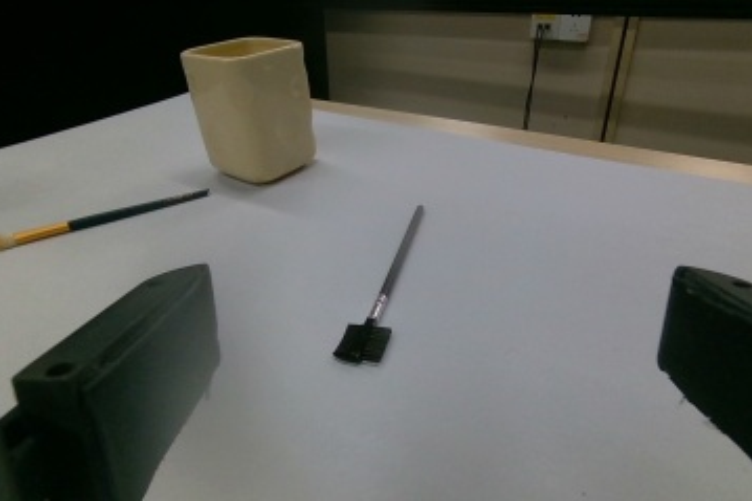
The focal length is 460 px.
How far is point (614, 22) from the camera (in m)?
1.25
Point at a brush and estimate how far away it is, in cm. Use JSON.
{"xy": [363, 342], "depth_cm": 23.8}
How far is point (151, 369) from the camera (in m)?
0.07
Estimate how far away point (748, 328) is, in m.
0.06
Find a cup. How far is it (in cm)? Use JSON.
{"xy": [246, 72], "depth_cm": 35.5}
